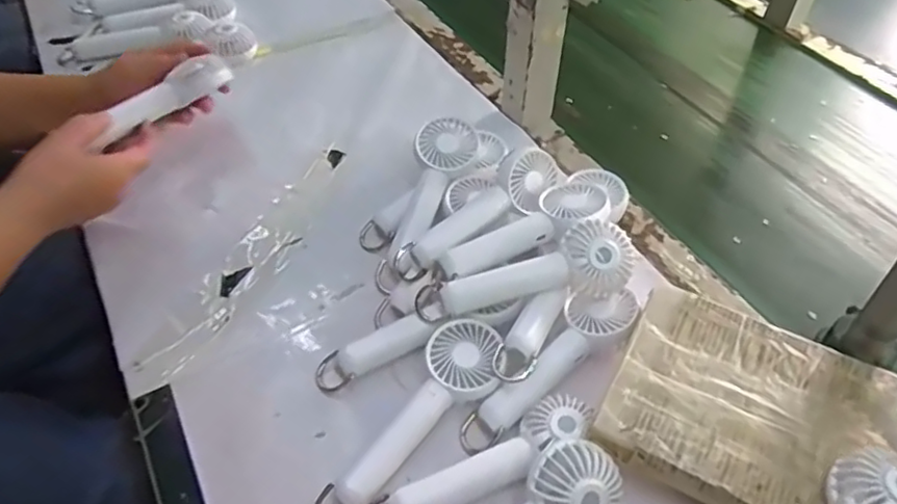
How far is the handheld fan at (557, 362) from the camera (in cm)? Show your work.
Opposite edges: (475, 416), (631, 291)
Actual span: about 14.3 cm
Span in the image = sqrt((631 - 475)^2 + (416 - 291)^2) = 200 px
Focal length: about 650 px
Distance = focal length * actual span / span in the image = 650 * 14.3 / 200 = 46.5 cm
